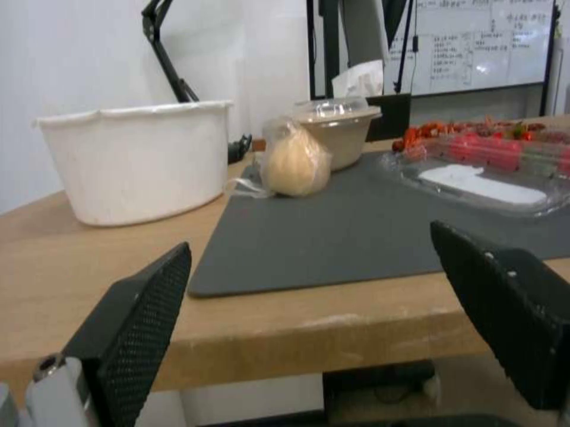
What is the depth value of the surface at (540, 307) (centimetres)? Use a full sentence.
The distance between the lens and the surface at (540, 307) is 6.9 centimetres.
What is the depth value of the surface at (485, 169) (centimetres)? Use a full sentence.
The distance between the lens and the surface at (485, 169) is 32.9 centimetres.
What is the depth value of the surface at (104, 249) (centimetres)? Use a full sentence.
The distance between the lens and the surface at (104, 249) is 26.9 centimetres.
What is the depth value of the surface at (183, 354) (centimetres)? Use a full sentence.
The distance between the lens and the surface at (183, 354) is 15.2 centimetres.
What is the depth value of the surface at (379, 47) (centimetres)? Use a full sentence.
The distance between the lens and the surface at (379, 47) is 123.8 centimetres.
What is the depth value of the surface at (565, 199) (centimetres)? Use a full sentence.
The distance between the lens and the surface at (565, 199) is 23.4 centimetres.
